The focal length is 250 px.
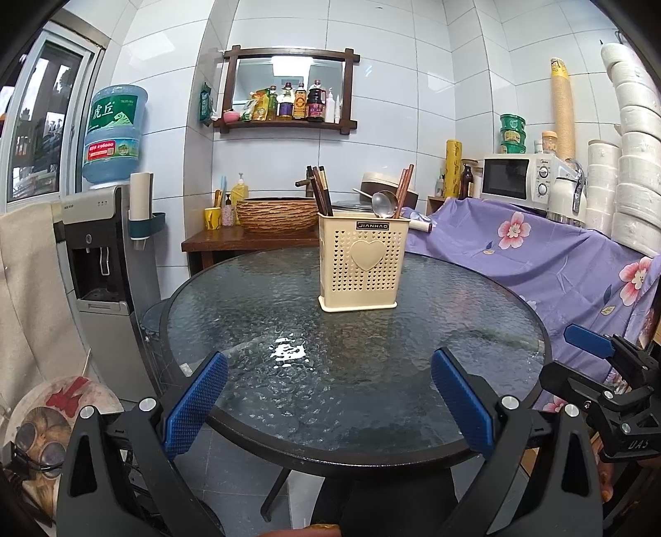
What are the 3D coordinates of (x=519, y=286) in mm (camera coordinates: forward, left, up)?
(685, -638, -28)

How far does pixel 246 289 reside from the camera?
49.8cm

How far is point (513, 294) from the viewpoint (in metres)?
0.51

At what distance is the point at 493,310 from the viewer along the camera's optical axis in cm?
44.2

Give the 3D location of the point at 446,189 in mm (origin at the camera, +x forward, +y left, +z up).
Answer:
(1291, -671, 515)

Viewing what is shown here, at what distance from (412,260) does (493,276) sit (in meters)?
0.32

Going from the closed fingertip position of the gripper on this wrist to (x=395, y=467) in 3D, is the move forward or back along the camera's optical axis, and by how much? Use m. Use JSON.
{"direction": "forward", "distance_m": 0.029}

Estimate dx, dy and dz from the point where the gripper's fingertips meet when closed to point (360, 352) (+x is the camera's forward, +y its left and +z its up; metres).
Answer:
(0.193, -0.040, -0.062)

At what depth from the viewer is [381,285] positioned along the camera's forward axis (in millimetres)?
424

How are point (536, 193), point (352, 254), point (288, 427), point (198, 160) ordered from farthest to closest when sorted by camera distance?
1. point (198, 160)
2. point (536, 193)
3. point (352, 254)
4. point (288, 427)

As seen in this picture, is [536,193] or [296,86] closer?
[536,193]

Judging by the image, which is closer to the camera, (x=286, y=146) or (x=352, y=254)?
(x=352, y=254)

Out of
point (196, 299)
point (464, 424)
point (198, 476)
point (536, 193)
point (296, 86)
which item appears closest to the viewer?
point (464, 424)

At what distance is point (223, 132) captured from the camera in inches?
44.94

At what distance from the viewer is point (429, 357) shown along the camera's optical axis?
312mm

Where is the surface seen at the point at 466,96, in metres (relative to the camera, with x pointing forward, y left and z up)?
(1.134, -0.868, 1.167)

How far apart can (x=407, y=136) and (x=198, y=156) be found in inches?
46.30

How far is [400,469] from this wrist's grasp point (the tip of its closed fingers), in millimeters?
138

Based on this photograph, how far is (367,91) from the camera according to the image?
1184 mm

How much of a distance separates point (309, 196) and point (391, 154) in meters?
0.56

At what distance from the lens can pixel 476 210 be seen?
1025mm

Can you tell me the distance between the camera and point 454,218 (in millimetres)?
1136

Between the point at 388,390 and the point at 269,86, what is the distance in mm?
1526

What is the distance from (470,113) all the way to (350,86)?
2.467ft

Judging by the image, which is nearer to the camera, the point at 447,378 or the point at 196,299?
the point at 447,378

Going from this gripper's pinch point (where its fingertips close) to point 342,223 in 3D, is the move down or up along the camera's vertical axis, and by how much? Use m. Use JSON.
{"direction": "up", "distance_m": 0.117}

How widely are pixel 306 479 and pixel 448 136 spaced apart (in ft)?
6.42
